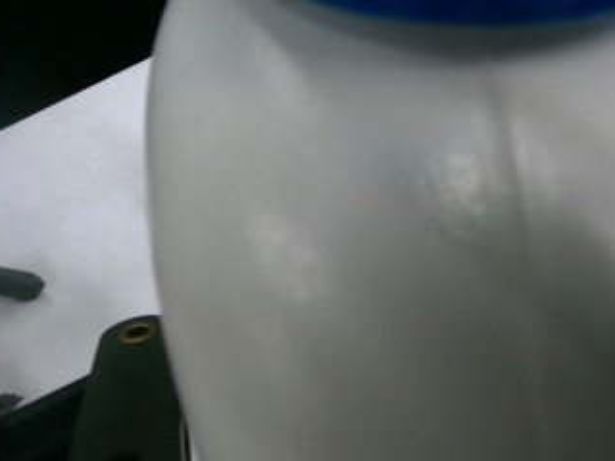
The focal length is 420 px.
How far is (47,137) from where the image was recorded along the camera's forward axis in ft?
1.403

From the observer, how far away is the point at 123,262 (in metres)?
0.336

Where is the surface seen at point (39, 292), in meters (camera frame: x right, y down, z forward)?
(-0.197, 0.046, 0.313)

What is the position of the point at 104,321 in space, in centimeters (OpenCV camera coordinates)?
(-14.6, 6.6, 30.6)

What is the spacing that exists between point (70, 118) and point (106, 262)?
0.203 meters

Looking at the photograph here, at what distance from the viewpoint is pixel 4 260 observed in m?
0.340

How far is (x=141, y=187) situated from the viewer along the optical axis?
38.6 centimetres

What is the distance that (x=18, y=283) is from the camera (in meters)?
0.302

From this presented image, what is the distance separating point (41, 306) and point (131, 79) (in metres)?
0.289

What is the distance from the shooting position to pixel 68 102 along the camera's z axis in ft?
1.517

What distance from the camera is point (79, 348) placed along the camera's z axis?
294 mm

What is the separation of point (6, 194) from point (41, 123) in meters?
0.099

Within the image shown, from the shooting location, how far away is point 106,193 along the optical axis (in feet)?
1.253

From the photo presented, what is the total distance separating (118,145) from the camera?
0.421 meters

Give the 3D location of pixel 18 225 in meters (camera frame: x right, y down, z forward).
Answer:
(-0.243, -0.004, 0.360)
